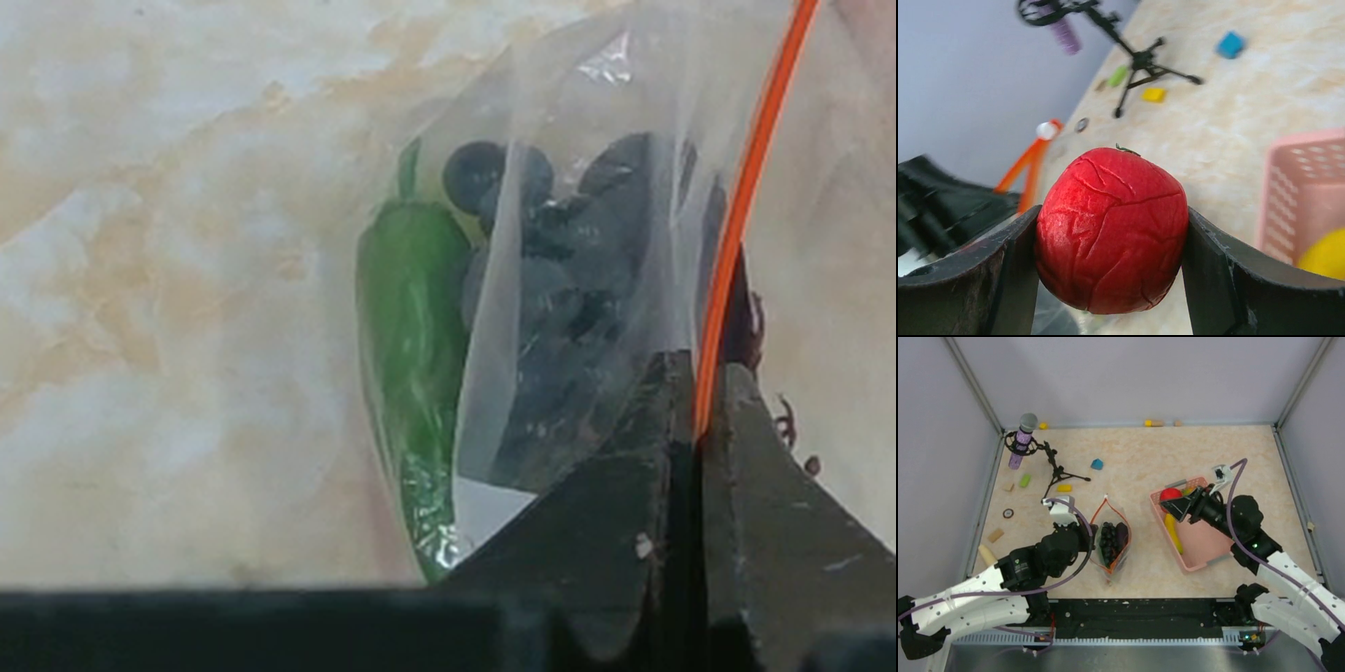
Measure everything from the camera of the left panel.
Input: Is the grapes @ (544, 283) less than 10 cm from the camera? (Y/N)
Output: N
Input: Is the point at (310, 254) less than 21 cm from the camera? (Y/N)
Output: N
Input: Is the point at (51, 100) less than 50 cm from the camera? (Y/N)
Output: Y
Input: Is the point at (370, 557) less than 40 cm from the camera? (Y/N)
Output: Y
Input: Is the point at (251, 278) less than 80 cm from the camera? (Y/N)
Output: Y
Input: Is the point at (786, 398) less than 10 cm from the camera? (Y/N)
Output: N
